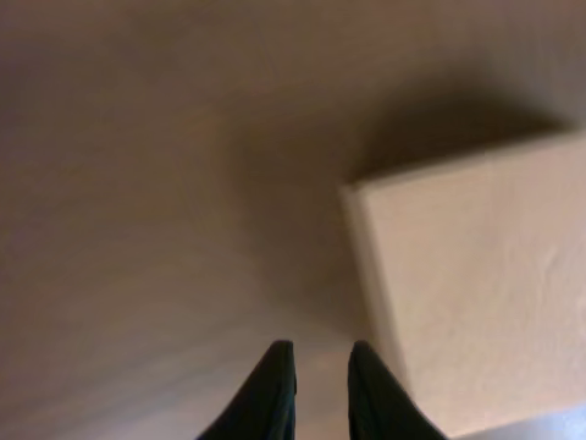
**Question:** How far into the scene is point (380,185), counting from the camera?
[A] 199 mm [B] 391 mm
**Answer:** A

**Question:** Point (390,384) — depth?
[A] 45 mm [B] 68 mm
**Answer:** B

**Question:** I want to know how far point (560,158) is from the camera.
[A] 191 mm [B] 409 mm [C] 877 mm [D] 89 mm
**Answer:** A

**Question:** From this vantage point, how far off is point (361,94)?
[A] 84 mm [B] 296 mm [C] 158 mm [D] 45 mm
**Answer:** B

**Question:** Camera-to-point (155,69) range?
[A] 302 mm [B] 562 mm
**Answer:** A

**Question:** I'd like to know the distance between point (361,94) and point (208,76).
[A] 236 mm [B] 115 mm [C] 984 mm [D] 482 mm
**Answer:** B

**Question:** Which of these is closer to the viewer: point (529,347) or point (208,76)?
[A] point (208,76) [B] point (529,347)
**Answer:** B

